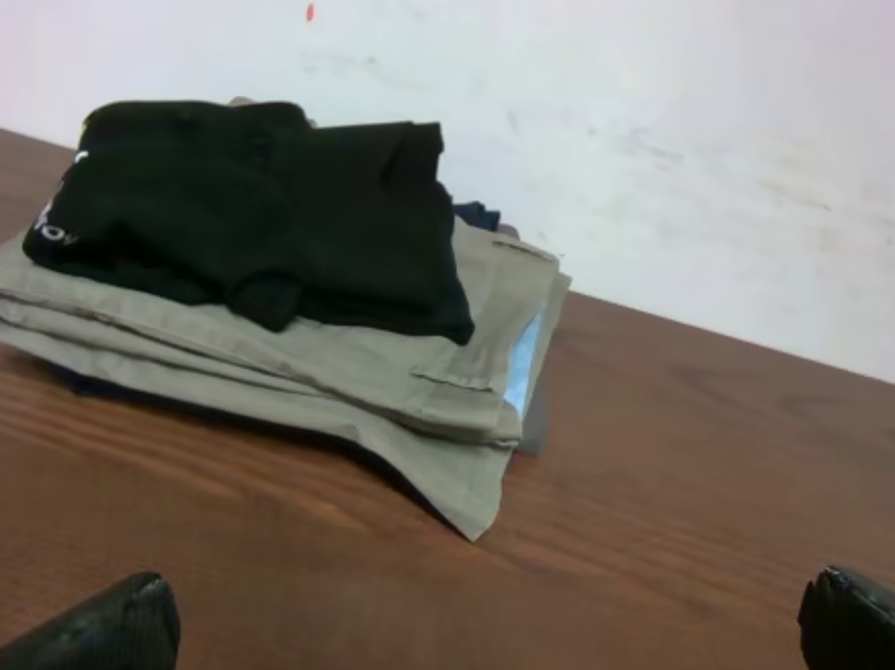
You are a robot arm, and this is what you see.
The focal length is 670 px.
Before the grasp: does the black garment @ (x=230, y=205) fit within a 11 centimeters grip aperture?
no

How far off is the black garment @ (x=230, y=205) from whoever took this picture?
323 millimeters

